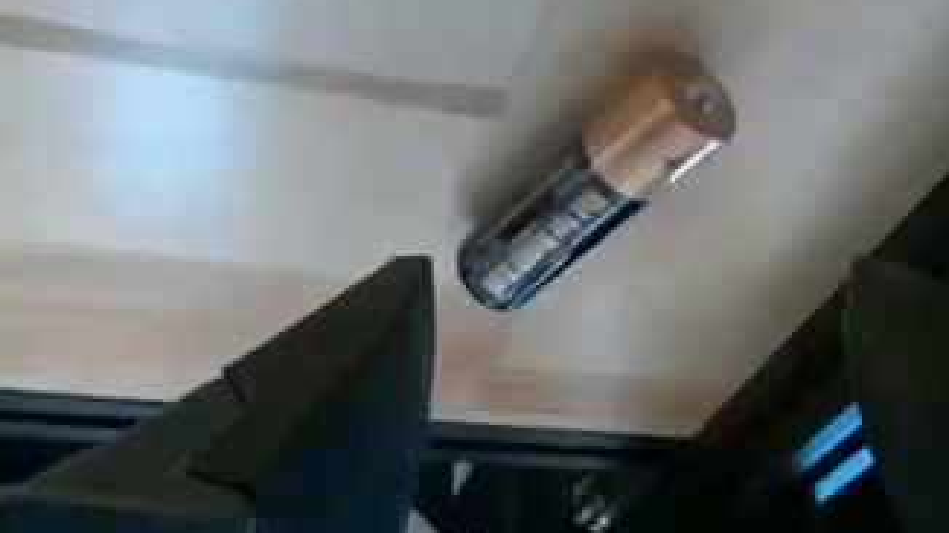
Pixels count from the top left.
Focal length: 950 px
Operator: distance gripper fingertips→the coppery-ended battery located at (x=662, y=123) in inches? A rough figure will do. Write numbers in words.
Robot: one inch
